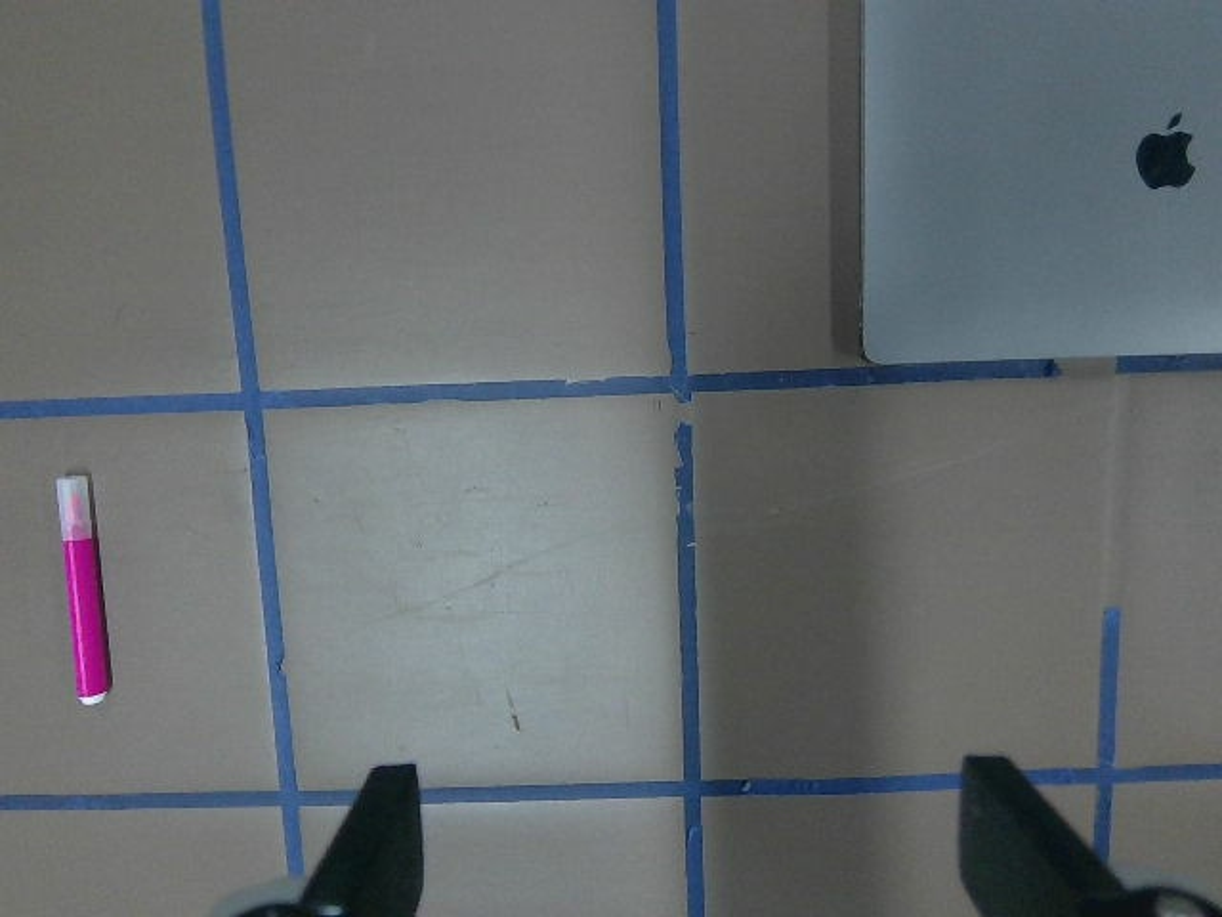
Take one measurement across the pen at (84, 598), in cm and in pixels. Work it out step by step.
True span ≈ 13.5 cm
Endpoints: (73, 474), (95, 704)
Apparent span = √((95 − 73)² + (704 − 474)²) = 231 px
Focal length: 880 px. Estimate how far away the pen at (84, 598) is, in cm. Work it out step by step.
Distance from the camera = focal length × true span / apparent span = 880 × 13.5 / 231 = 51.4 cm
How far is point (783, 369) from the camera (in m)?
0.48
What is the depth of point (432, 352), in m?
0.48
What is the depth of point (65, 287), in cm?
47.9
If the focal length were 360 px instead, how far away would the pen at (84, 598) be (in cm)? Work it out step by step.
Distance from the camera = focal length × true span / apparent span = 360 × 13.5 / 231 = 21.0 cm
